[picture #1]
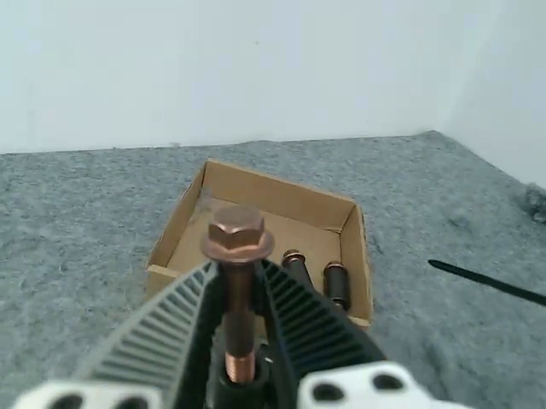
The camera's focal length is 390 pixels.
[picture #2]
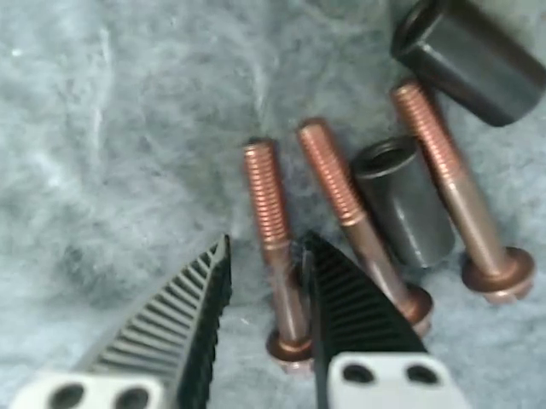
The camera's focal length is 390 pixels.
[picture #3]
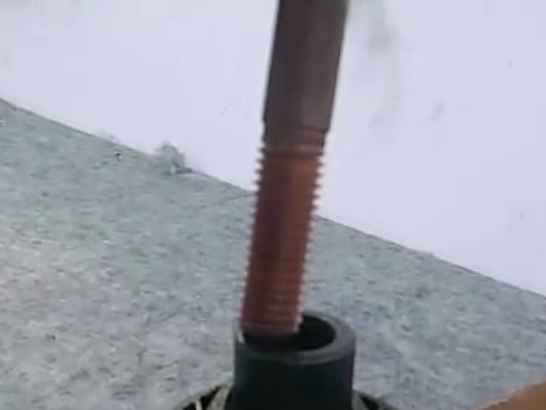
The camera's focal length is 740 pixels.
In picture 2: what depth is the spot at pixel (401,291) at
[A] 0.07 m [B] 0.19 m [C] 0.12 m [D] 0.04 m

[C] 0.12 m

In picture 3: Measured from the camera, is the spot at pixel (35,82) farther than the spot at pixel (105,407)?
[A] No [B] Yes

[B] Yes

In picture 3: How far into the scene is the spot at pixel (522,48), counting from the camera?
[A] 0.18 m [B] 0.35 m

[B] 0.35 m

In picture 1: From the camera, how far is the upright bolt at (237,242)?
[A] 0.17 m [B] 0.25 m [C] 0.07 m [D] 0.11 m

[D] 0.11 m

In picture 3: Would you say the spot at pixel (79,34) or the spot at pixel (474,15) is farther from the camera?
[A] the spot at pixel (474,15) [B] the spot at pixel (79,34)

[B] the spot at pixel (79,34)

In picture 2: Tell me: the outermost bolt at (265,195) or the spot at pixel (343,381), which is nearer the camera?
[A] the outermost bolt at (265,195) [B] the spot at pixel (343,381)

[B] the spot at pixel (343,381)

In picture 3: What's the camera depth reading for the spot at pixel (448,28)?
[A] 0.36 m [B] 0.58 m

[A] 0.36 m

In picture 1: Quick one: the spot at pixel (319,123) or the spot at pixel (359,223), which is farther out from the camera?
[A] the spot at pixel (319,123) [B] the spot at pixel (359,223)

[A] the spot at pixel (319,123)

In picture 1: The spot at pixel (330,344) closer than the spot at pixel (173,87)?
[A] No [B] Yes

[B] Yes

